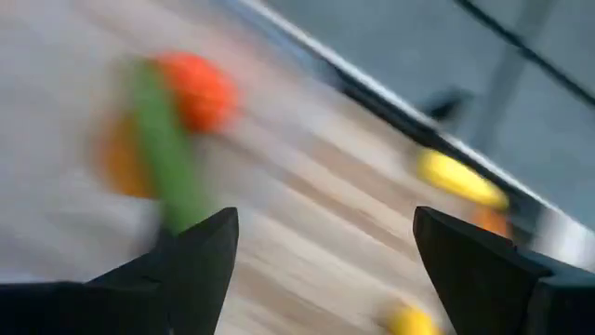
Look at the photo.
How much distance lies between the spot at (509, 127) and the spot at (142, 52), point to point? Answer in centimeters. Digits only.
173.9
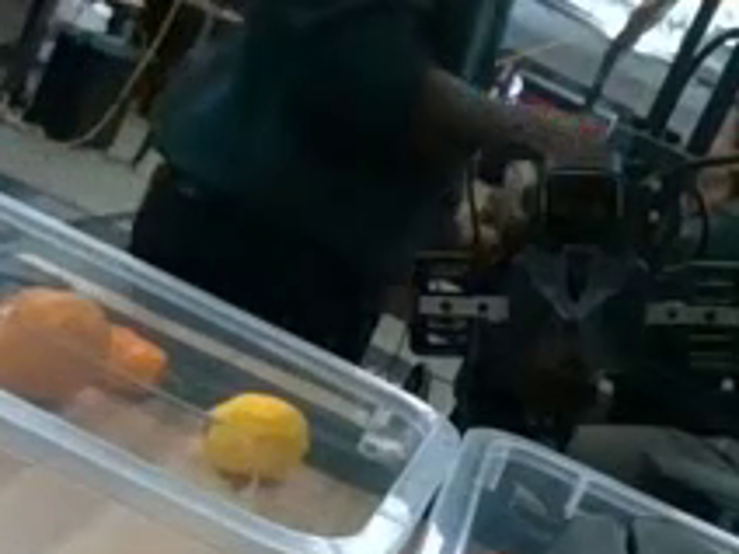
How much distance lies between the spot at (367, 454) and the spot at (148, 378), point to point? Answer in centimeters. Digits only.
9.2
